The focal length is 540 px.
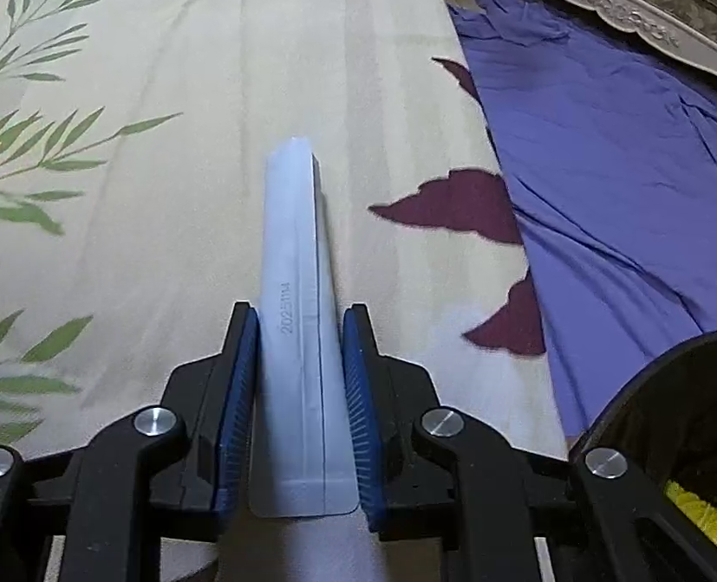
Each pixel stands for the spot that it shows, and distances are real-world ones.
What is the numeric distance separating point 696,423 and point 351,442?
27.2 centimetres

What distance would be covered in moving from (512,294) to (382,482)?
0.082 m

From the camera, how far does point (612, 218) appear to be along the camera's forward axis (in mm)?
996

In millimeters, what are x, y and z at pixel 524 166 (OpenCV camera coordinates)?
(344, -242, 1036)

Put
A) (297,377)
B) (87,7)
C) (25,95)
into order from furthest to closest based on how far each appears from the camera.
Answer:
(87,7)
(25,95)
(297,377)

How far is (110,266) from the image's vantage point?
0.133 m

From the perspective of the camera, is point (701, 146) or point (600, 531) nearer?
point (600, 531)

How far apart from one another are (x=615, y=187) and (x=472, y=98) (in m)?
1.008

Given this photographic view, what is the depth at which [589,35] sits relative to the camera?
4.319 ft

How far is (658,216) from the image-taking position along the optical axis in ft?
3.340

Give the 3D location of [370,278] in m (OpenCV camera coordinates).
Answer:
(0.003, -0.003, 0.141)

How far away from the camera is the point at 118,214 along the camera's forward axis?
142 mm

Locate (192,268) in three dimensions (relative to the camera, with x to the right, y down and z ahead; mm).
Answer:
(-44, -5, 137)

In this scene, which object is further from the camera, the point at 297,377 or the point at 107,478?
the point at 297,377

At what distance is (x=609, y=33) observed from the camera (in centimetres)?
133.7

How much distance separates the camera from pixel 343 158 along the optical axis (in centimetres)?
16.1

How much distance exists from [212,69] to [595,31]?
153.6 cm

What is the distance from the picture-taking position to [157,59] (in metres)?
0.177

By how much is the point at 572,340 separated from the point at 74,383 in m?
0.866

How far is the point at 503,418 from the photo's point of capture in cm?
12.6

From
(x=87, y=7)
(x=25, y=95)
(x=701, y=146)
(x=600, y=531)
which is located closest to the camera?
(x=600, y=531)

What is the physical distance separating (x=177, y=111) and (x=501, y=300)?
0.392 ft

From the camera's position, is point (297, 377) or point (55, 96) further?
point (55, 96)
